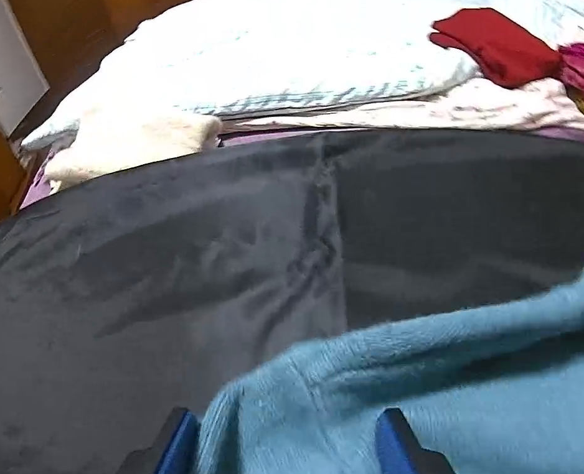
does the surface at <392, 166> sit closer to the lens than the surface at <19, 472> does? no
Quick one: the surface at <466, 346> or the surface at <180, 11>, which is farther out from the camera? That's the surface at <180, 11>.
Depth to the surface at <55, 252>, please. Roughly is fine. The surface at <55, 252> sits about 211 mm away.
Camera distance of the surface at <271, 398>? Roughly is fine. Roughly 113 mm.
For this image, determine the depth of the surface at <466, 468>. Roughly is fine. I'd estimate 97 mm.
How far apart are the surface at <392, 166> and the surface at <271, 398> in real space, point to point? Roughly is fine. Looks like 148 mm.
